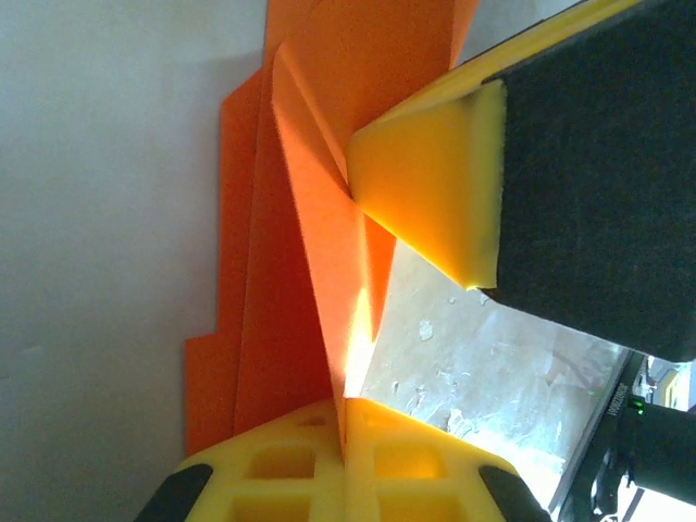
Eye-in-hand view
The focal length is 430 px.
Q1. For this image, is the point at (195, 480) less than 4 cm away from the camera?
A1. No

Q2. the paper at (305, 272) vs the point at (432, 116), which is further away
A2. The paper at (305, 272)

Q3. What's the depth to the point at (456, 56)? I need it in cm.
A3. About 11.4 cm

Q4. Which is the more faraway one, the point at (601, 269) or the point at (368, 258)?
A4. The point at (368, 258)

Q5. If you stretched a string from the paper at (305, 272) straight to the point at (157, 424), how long would it be? I need it in cm.
A5. About 3.8 cm

Q6. If you stretched a string from the point at (195, 480) straight to the point at (601, 269), how long would it be? I need it in cm.
A6. About 6.8 cm

Q7. How far back from the lens is the point at (157, 424)? I need it in cm.
A7. About 7.0 cm

Q8. please estimate depth for the point at (413, 216)
I need it in cm.
A8. About 7.9 cm

